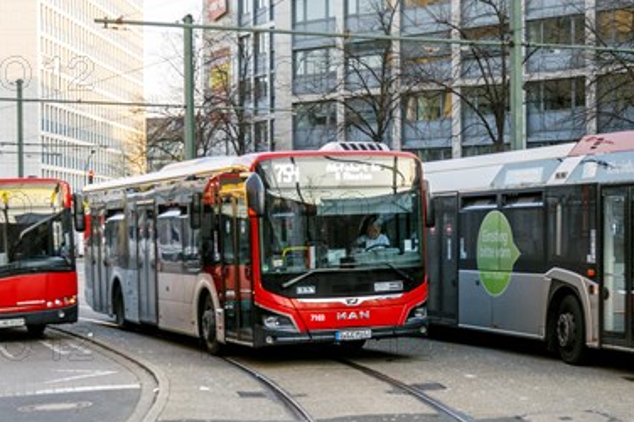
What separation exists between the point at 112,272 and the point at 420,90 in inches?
927

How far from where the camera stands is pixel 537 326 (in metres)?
17.9

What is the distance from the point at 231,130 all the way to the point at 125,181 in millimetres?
32186

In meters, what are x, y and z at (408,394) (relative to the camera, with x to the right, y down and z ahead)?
(0.92, 1.83, 14.04)

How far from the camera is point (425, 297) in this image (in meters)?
18.0

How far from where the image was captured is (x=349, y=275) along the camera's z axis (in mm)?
17511

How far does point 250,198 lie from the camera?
17.2 meters

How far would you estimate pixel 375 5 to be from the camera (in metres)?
51.3

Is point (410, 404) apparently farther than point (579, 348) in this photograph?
No

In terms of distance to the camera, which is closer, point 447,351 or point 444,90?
point 447,351

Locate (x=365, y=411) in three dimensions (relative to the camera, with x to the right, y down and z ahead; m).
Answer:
(0.44, 1.82, 12.77)

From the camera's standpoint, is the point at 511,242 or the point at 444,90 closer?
the point at 511,242

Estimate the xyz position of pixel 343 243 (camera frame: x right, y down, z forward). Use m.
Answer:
(0.33, 0.41, 17.57)

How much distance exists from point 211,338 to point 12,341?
5269 millimetres

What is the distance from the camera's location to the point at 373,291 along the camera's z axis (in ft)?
57.8

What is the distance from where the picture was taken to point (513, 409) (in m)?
12.7

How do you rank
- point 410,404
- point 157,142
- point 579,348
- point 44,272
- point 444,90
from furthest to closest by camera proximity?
point 157,142, point 444,90, point 44,272, point 579,348, point 410,404

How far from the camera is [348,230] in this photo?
17.6 metres

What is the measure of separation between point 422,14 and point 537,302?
48.1 metres

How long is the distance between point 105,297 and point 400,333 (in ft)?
32.5

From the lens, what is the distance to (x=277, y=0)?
259ft

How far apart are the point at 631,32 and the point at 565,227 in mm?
24963

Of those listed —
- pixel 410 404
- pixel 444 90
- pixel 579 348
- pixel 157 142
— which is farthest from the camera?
pixel 157 142
